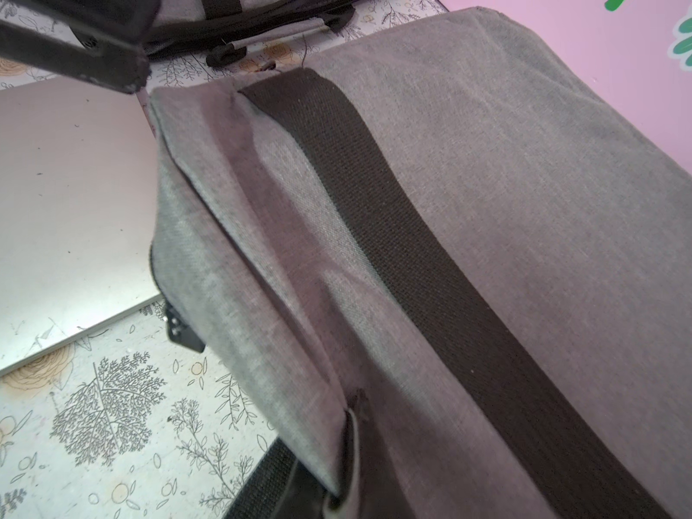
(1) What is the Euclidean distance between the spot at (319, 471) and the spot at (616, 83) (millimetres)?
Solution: Around 452 mm.
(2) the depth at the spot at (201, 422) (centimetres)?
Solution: Around 19.1 cm.
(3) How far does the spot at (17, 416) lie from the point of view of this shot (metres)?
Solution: Around 0.176 m.
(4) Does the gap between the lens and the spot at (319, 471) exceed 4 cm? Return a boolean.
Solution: True
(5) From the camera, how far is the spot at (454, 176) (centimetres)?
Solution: Around 13.8 cm.
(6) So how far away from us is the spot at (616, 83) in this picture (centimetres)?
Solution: Around 32.0 cm.
